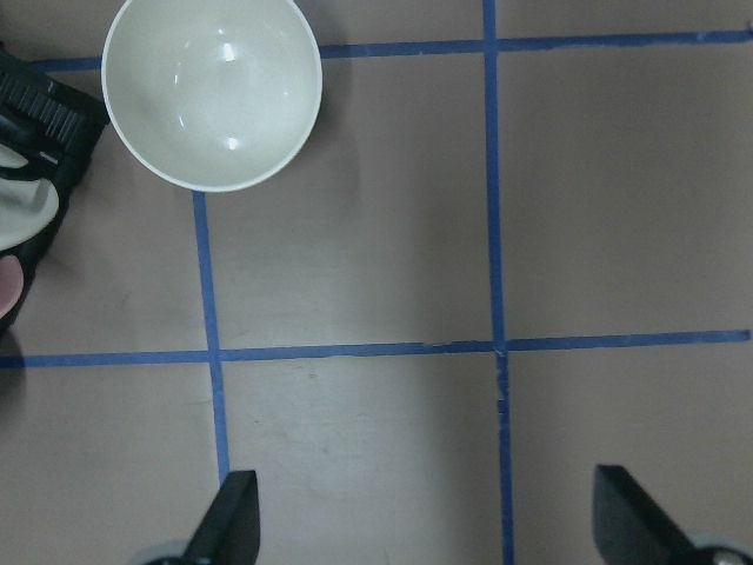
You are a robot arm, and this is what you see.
how far ahead of the gripper tips is the bowl at (213, 82) along its axis

About 0.299 m.

Shift the hand to face the bowl at (213, 82): how much over and up or down?

0.148 m to the left, 0.186 m up.

